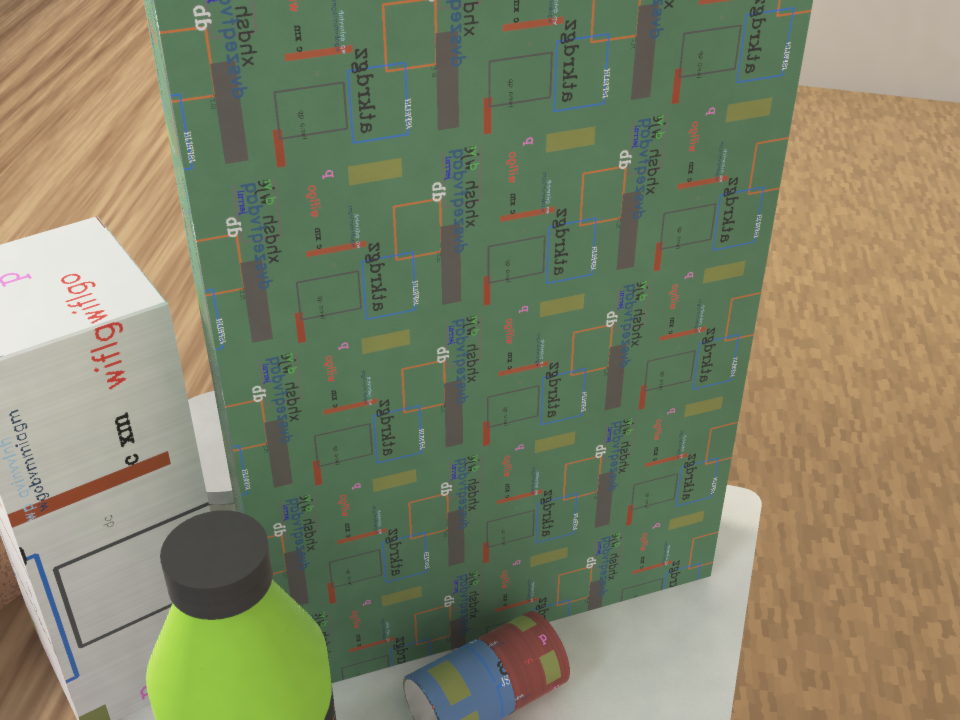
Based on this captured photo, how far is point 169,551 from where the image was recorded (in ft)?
1.069

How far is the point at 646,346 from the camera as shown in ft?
1.439

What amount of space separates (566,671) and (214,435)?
210mm

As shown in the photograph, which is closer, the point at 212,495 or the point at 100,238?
the point at 100,238

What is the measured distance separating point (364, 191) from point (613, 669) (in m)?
0.251

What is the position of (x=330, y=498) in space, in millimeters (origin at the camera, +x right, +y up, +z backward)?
(-56, -51, -430)

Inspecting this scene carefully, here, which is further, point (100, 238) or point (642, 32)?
point (100, 238)

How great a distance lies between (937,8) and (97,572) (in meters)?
2.770

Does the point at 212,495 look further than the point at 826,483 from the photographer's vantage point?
No

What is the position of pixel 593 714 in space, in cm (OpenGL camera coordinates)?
(4.7, -14.7, -48.1)

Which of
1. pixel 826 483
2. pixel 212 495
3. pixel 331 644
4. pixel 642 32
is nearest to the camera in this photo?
pixel 642 32

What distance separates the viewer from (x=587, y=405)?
0.447 m

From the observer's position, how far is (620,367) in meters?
0.441

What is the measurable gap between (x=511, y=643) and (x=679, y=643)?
8.6 centimetres

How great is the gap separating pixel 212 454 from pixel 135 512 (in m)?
0.131

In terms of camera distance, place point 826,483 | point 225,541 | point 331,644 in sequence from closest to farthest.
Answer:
point 225,541 < point 331,644 < point 826,483

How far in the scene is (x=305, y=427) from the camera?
40.6 cm

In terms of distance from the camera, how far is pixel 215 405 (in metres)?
0.586

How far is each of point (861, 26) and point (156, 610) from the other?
2.736 metres

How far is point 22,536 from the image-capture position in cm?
40.3

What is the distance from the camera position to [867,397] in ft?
6.395

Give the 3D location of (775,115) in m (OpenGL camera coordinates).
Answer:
(0.101, 0.084, -0.395)

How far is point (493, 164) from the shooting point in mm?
369
